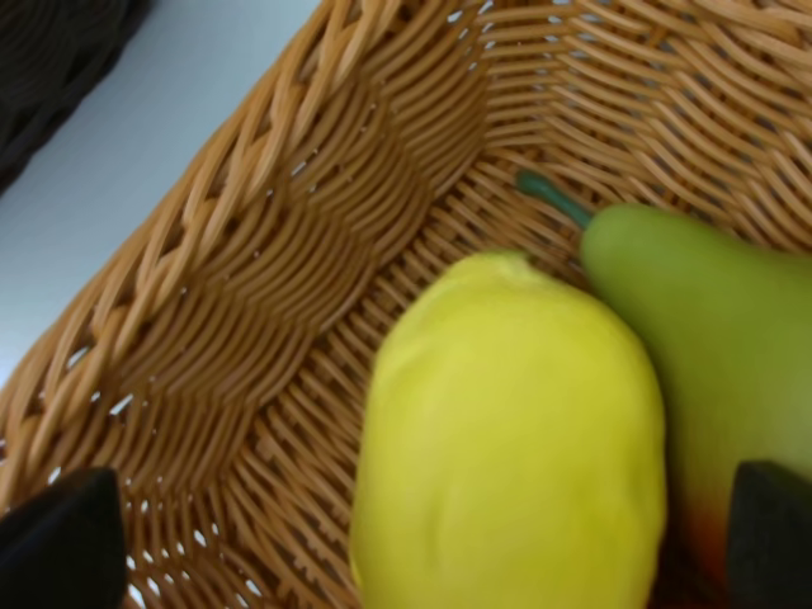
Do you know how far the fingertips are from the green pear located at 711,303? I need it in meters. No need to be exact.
approximately 0.07 meters
